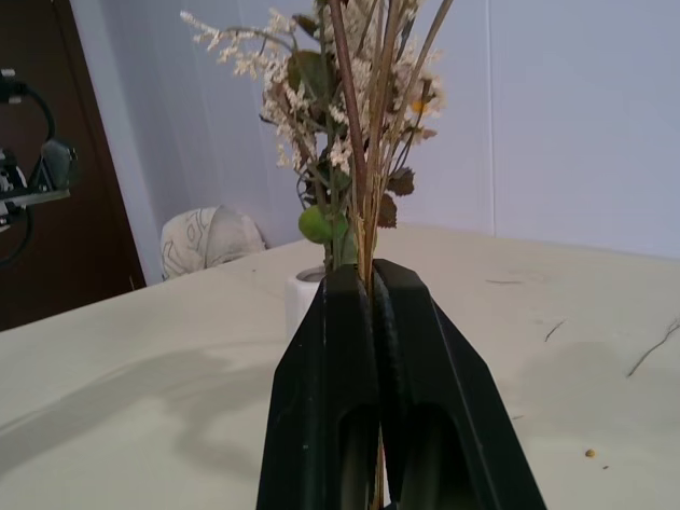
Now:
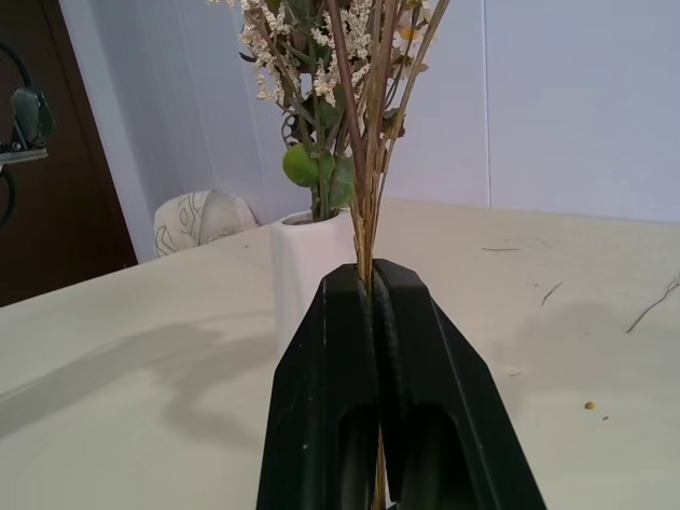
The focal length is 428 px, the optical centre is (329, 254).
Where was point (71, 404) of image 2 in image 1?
[83, 434]
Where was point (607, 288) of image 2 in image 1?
[609, 327]
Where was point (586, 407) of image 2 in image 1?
[587, 454]
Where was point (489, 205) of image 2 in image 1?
[494, 233]
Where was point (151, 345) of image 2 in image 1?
[161, 373]
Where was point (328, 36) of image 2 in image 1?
[344, 113]
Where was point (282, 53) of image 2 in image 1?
[301, 122]
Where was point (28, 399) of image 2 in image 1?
[41, 427]
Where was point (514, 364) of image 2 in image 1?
[516, 407]
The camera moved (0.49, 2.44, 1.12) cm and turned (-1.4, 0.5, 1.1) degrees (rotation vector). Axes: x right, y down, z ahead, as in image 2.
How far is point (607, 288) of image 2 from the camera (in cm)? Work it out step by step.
Same point in image 1: (609, 327)
Lens distortion: small
Corrected for the turn = (609, 327) rotated by (1.4, -0.5, -1.1) degrees = (604, 311)
Disparity in y = 311 - 288 = 23 px
Pixels from centre = 311 - 254 = 57 px
Depth = (focal length * move down - pixels from centre * move ahead) / disparity = (428 * 2.44 - 57 * 1.12) / 23 = (1044.32 - 63.84) / 23 = 980.48 / 23 = 42.6 cm
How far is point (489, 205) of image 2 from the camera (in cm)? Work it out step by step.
Same point in image 1: (494, 233)
Lens distortion: small
Corrected for the turn = (494, 233) rotated by (1.4, -0.5, -1.1) degrees = (489, 219)
Disparity in y = 219 - 205 = 14 px
Pixels from centre = 219 - 254 = -35 px
Depth = (focal length * move down - pixels from centre * move ahead) / disparity = (428 * 2.44 - (-35) * 1.12) / 14 = (1044.32 - (-39.2)) / 14 = 1083.52 / 14 = 77.4 cm
